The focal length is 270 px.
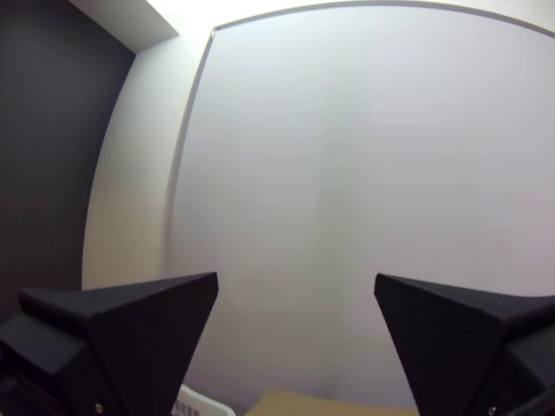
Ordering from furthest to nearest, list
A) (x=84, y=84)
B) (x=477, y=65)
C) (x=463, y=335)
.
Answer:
(x=84, y=84), (x=477, y=65), (x=463, y=335)

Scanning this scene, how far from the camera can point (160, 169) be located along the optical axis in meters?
0.873

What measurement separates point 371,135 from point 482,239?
1.319 feet

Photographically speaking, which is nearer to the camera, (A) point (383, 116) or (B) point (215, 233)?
(A) point (383, 116)

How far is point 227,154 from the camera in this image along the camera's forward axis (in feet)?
2.604

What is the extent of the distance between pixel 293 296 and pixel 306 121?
47.9 cm

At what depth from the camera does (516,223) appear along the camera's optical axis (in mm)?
477

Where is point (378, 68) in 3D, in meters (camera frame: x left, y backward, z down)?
(-0.296, -0.675, -0.422)

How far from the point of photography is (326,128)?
70.2 centimetres

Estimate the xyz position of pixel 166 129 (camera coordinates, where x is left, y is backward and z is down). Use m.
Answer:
(0.417, -0.901, -0.290)

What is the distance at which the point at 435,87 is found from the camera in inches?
23.90

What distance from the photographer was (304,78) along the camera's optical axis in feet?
2.470

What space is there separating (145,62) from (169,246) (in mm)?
941

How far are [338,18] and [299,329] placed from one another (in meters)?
1.006

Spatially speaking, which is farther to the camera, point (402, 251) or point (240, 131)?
point (240, 131)

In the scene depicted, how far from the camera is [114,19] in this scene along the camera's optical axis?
833mm

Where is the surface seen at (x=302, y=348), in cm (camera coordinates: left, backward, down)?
(-6.1, -62.2, 36.6)

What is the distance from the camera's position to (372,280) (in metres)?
0.596

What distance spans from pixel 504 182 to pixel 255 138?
721 millimetres

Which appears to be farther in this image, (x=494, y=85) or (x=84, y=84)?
(x=84, y=84)

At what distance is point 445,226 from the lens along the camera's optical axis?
0.554 metres

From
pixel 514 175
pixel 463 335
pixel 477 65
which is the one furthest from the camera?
pixel 477 65

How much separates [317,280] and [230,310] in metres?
0.263
